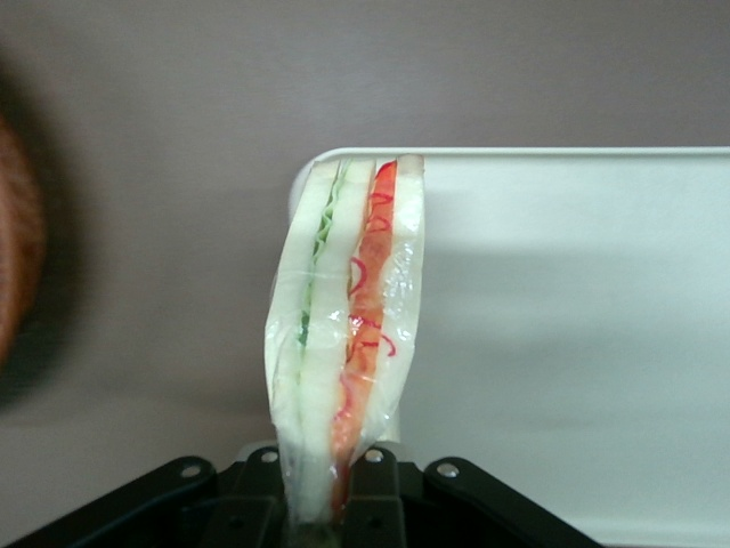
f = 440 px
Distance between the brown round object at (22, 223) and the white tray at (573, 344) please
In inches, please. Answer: 13.0in
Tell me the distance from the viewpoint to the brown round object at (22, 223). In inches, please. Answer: 9.4in
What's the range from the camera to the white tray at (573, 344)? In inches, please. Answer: 11.1in
